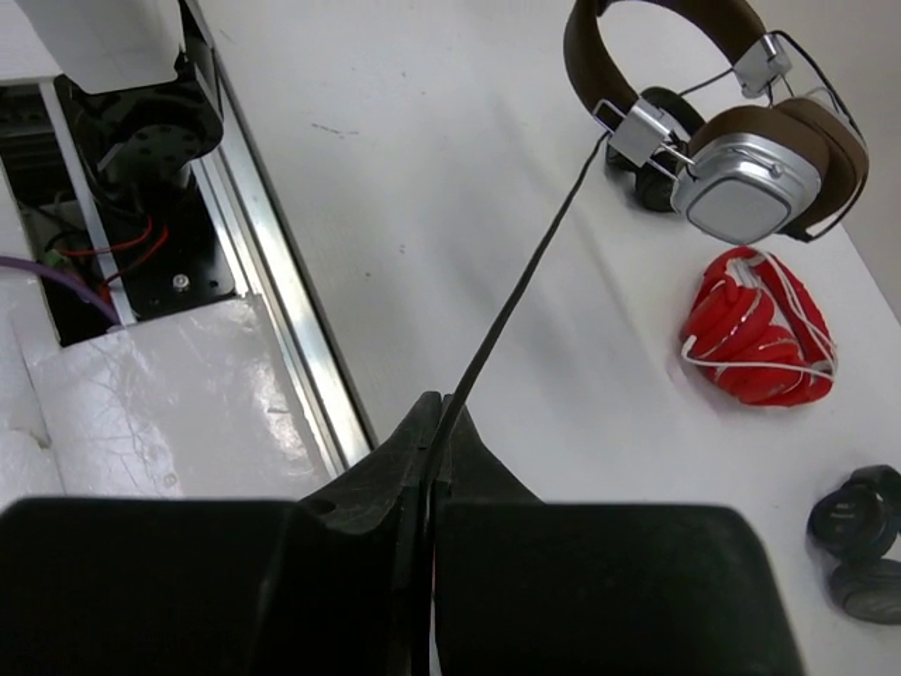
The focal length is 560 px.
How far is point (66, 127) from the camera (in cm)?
39.7
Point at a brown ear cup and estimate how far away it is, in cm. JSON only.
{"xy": [775, 126], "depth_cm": 29.3}
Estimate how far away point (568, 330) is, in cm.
50.9
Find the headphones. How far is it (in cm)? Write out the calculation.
Pixel: (852, 524)
Endpoints: (854, 472), (854, 616)
Apparent size = 616 - 472 = 144 px
Real size ~ 13.3 cm
Depth = focal length * real size / apparent size = 560 * 13.3 / 144 = 51.7 cm
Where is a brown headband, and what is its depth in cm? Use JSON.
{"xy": [727, 21], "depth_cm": 36.4}
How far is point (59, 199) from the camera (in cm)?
38.2
